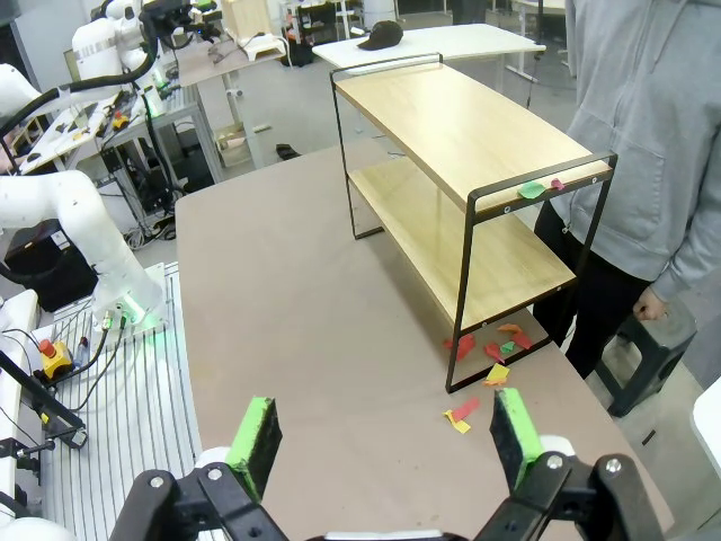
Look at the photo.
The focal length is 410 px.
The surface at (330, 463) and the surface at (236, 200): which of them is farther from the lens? The surface at (236, 200)
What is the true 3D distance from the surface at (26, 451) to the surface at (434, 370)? 90.2 centimeters
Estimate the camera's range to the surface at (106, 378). 87.9 centimeters
